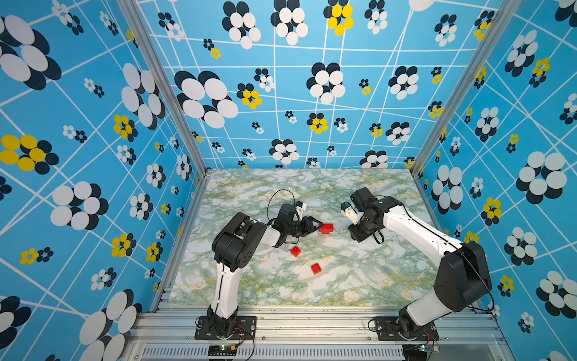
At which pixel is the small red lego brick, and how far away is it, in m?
(316, 269), 0.866 m
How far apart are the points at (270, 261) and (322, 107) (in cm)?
70.4
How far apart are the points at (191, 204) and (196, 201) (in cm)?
3.0
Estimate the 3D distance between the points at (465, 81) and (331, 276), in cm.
92.5
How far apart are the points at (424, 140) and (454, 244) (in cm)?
79.6
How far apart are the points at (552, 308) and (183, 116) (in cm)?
142.3
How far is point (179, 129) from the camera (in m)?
1.018
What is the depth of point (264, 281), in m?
0.857
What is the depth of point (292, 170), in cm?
123.4
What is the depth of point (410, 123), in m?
1.045
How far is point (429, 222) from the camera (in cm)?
102.2
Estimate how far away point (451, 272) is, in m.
0.436
